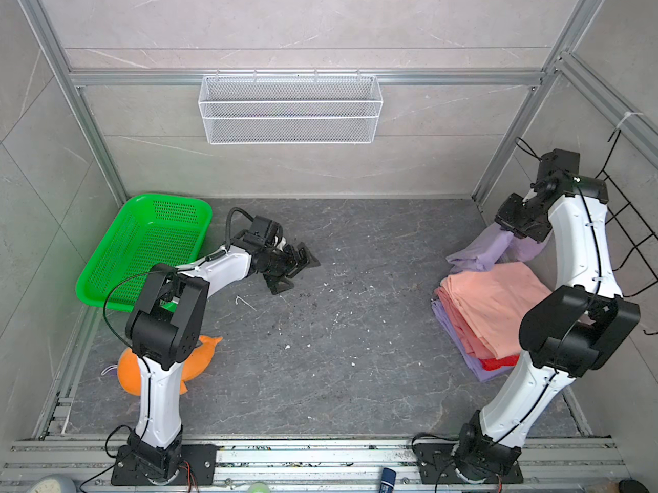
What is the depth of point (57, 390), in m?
0.900
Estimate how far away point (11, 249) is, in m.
0.765
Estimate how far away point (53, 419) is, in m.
0.834
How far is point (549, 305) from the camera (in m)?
0.517
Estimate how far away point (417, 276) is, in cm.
104.1
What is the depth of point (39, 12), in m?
0.807
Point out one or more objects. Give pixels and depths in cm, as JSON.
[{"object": "lavender folded shirt in stack", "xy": [483, 375], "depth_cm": 85.8}, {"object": "green tape roll", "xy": [254, 488], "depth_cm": 72.3}]
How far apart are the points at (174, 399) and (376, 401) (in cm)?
45.2
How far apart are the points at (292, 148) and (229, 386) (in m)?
0.675
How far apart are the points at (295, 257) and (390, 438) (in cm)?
44.0
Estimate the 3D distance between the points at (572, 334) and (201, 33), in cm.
91.2
